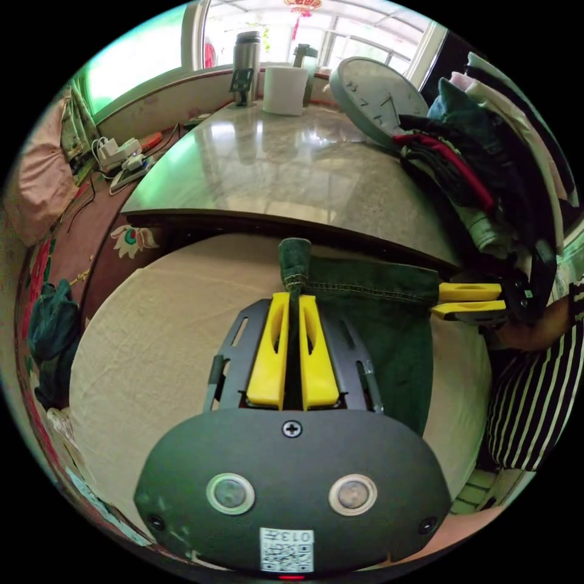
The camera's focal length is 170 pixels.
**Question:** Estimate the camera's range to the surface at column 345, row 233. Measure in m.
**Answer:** 0.284 m, roughly.

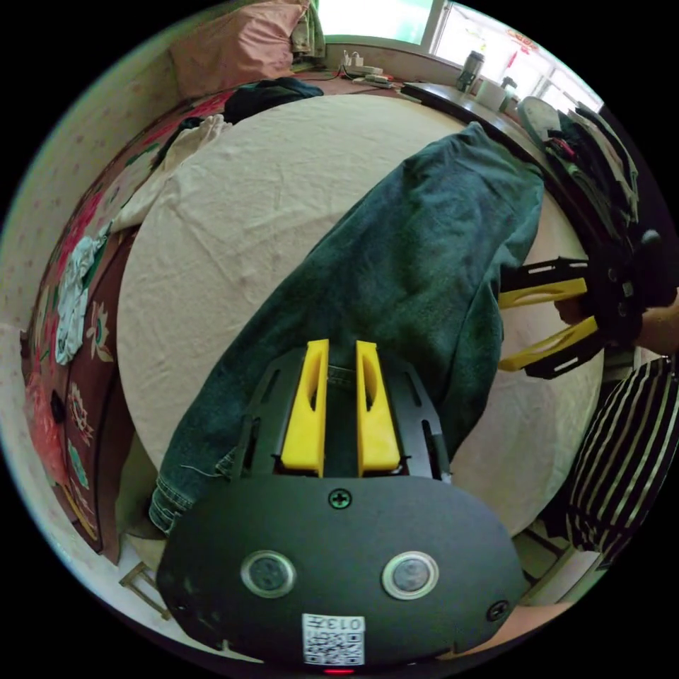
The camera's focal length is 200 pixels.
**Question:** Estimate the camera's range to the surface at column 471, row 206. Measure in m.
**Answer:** 0.249 m, roughly.

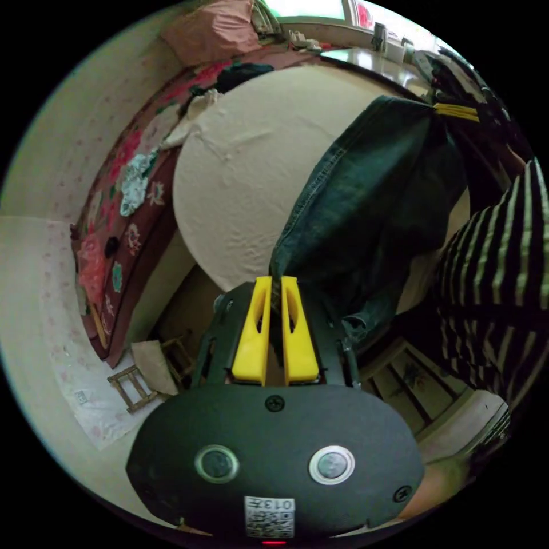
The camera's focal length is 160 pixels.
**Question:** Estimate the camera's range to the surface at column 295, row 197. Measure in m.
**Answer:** 0.426 m, roughly.

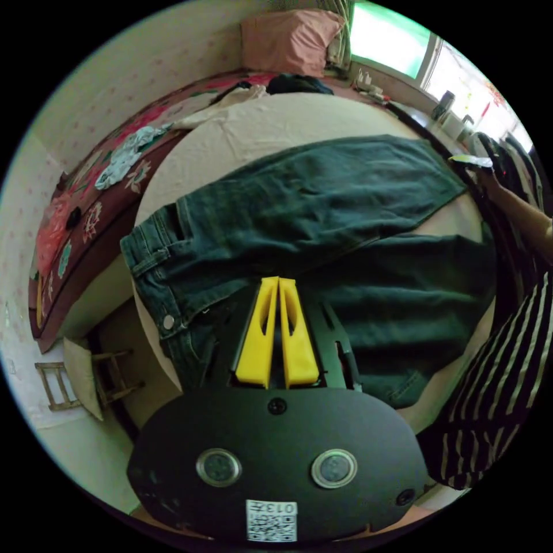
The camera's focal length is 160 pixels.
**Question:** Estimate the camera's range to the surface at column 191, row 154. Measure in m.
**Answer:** 0.339 m, roughly.

